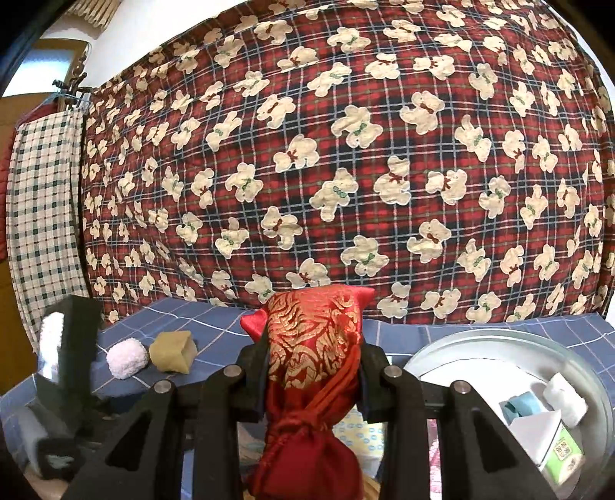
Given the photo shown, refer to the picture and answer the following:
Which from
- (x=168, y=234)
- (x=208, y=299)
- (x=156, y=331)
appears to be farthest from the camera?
(x=208, y=299)

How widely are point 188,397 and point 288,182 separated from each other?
1.139 ft

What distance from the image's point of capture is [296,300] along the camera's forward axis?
0.108 meters

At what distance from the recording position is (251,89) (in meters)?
0.347

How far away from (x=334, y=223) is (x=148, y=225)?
45.2 cm

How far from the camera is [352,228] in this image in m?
0.368

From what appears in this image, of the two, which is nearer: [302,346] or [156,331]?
[302,346]

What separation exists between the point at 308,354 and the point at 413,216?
32.1 centimetres

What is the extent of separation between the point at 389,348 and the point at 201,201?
16.64 inches

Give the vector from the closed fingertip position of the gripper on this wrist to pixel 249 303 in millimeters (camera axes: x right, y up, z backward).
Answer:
(-127, -43, -347)

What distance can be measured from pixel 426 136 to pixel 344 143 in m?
0.131

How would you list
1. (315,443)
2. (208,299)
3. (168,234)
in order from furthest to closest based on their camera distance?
(208,299) → (168,234) → (315,443)

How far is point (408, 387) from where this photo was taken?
65mm

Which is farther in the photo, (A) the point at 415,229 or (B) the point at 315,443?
(A) the point at 415,229

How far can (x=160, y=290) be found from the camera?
58.5cm

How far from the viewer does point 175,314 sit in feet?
1.509

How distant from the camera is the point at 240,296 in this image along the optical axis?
476mm

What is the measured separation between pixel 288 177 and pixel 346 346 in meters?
0.324

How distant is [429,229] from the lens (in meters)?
0.339

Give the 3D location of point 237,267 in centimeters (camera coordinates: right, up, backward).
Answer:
(-14.1, -0.5, -44.3)

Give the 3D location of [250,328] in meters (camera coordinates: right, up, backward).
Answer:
(-0.034, -0.036, -0.129)

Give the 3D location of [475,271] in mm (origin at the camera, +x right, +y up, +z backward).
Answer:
(293, -11, -344)

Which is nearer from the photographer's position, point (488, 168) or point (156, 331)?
point (488, 168)

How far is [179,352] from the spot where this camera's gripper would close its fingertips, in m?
0.250

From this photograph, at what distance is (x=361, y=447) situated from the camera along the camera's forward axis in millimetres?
132

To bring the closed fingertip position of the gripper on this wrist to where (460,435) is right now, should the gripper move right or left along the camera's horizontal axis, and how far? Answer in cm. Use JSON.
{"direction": "right", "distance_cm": 4.2}

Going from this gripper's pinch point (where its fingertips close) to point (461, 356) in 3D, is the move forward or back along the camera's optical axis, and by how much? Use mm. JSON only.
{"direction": "forward", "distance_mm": 113}
